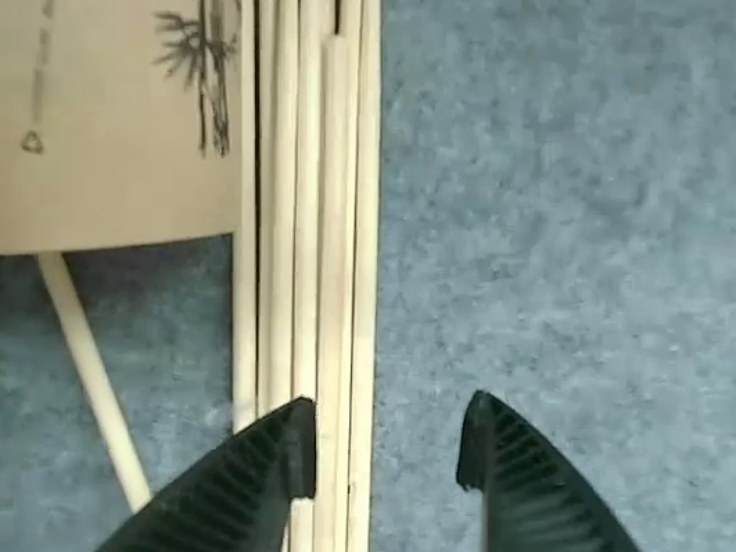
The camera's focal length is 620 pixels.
Answer this for the image: the surface at (273,78) closer to the camera than the paper cup at pixel (101,100)?
Answer:
no
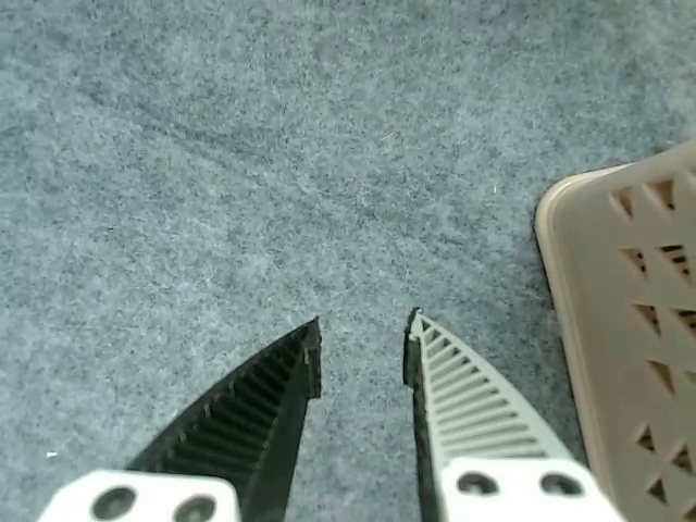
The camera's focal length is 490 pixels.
Answer this for the image: the basket at pixel (636,327) closer to the camera than the surface at (681,61)?
Answer:
yes
